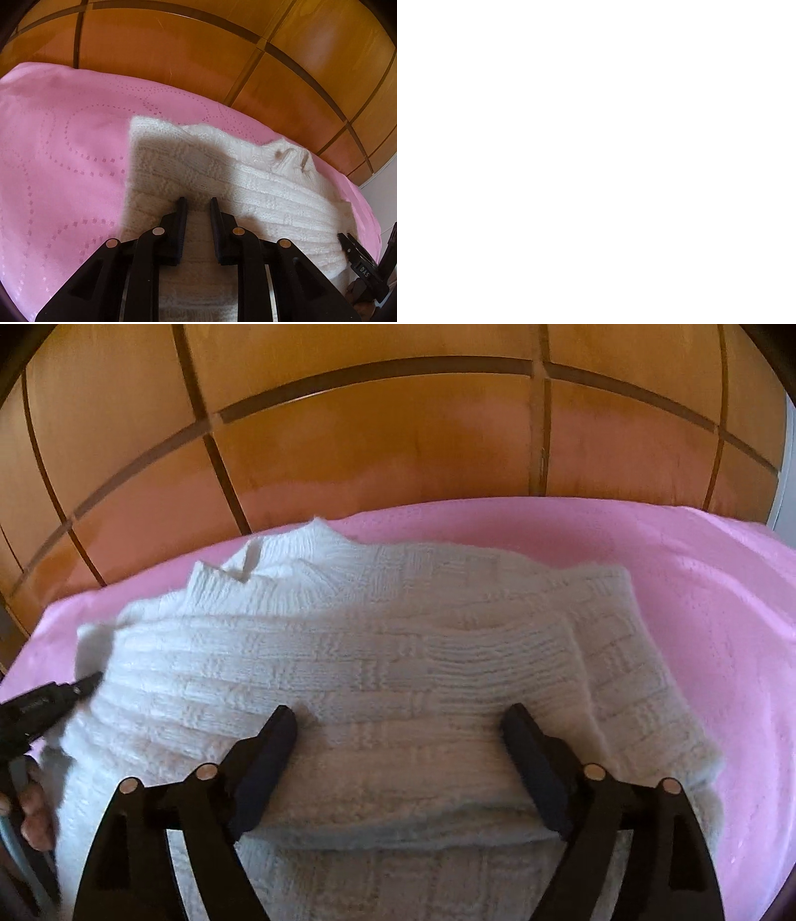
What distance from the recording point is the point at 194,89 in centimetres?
30.7

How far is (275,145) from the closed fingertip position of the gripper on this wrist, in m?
0.166

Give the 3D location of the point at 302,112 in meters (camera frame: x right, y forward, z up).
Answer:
(0.269, 0.317, 0.136)

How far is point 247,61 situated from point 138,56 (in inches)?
8.64

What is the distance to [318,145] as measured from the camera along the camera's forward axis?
1.296 feet

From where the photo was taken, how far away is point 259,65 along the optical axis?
0.245 metres

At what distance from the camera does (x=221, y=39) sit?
212 mm

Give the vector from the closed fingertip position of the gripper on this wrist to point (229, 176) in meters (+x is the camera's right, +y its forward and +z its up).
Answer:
(0.031, 0.023, 0.022)

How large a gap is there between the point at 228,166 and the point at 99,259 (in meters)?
0.140

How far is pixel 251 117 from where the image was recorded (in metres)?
0.355

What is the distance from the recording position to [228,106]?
1.100 feet

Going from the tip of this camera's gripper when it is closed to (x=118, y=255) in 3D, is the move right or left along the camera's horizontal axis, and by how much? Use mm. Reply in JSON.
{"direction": "left", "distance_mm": 39}

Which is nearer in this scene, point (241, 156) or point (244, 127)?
point (241, 156)

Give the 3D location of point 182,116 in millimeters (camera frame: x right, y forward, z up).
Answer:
(-28, 241, 79)

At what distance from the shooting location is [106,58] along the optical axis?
23.0 cm

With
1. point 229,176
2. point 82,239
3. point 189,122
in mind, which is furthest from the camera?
point 189,122

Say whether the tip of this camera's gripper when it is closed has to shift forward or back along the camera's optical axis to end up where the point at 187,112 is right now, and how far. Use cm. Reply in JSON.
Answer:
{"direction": "forward", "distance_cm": 12.2}

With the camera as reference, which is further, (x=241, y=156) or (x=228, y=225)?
(x=241, y=156)

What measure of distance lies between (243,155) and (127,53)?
0.303 metres

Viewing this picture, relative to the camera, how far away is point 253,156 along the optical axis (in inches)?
7.70

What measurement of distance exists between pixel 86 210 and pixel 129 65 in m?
0.305

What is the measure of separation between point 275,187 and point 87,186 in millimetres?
198

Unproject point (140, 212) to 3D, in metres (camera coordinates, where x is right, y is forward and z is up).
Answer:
(-0.041, 0.097, -0.033)

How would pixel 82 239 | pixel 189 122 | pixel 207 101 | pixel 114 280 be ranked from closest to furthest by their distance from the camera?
1. pixel 114 280
2. pixel 82 239
3. pixel 189 122
4. pixel 207 101

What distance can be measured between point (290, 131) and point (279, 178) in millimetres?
269

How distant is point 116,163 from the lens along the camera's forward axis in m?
0.123

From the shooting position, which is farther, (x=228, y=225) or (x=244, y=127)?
(x=244, y=127)
